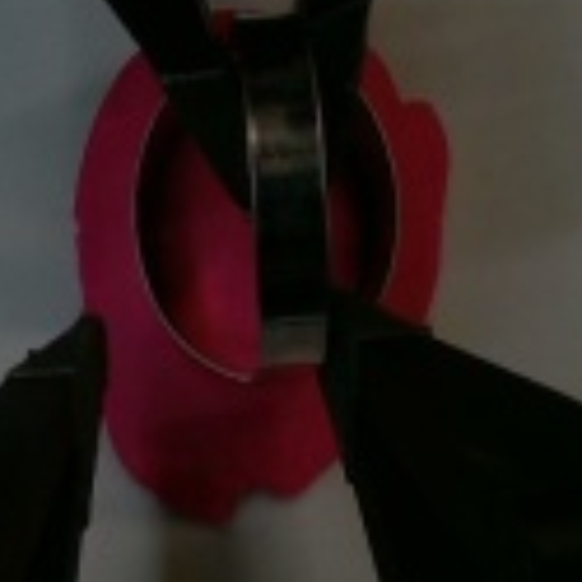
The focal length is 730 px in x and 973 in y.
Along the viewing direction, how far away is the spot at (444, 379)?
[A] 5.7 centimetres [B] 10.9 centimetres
B
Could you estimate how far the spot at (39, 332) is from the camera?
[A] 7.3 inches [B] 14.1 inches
A
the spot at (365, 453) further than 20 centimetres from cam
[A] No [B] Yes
A
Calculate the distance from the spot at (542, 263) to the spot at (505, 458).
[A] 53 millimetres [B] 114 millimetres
B
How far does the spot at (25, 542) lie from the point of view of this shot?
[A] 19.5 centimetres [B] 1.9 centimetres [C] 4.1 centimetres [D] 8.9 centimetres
D
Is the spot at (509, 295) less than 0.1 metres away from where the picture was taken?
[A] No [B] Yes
A
